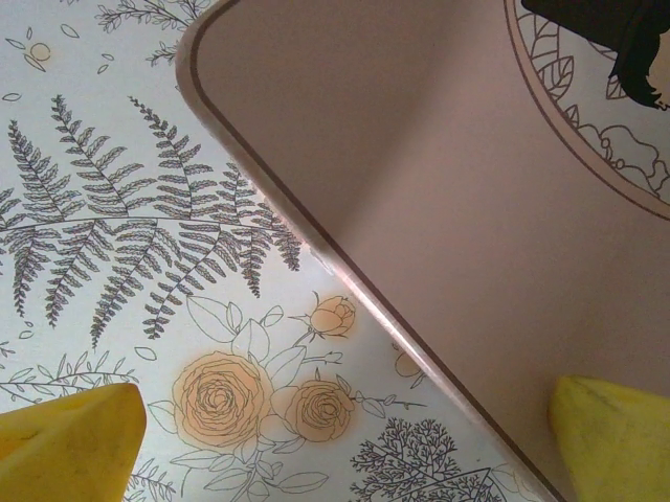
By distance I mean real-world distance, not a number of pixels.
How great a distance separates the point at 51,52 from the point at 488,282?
0.190 metres

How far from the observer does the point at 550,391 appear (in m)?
0.099

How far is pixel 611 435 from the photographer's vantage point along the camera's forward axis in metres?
0.074

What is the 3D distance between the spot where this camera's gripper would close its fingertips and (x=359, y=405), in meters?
0.086

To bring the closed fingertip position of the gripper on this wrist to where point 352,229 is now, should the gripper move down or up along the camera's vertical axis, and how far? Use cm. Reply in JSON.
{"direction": "up", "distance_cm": 3.9}

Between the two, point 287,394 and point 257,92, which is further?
point 287,394

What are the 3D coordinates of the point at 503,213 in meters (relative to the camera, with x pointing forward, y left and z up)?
(0.112, -0.045, 0.010)

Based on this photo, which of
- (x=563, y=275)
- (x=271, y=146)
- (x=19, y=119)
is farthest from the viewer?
(x=19, y=119)

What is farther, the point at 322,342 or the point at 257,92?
the point at 322,342

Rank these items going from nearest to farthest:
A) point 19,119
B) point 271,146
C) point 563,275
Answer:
point 271,146 < point 563,275 < point 19,119

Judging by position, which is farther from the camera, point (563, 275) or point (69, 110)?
point (69, 110)

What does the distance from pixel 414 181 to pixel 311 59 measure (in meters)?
0.040

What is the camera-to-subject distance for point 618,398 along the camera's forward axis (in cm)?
7.7

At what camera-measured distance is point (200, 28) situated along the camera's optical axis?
94 millimetres

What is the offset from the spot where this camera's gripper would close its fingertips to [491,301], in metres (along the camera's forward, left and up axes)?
(0.008, -0.037, 0.022)

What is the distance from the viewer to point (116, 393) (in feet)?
0.281

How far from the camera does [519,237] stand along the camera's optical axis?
11.2 cm

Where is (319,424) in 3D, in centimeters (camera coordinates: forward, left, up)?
(17.2, 0.8, -7.3)

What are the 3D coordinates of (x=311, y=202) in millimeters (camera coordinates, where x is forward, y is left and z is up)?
(92, 6, 11)

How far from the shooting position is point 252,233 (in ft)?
0.562

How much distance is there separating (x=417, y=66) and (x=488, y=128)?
0.028 m

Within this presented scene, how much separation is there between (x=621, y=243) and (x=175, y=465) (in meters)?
0.183

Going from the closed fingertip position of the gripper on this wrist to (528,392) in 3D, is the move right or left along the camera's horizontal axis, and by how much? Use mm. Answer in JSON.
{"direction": "right", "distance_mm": 44}

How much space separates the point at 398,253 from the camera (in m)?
0.097

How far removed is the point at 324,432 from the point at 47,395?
112 millimetres

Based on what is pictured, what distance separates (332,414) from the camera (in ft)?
0.565

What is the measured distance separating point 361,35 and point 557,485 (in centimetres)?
12.2
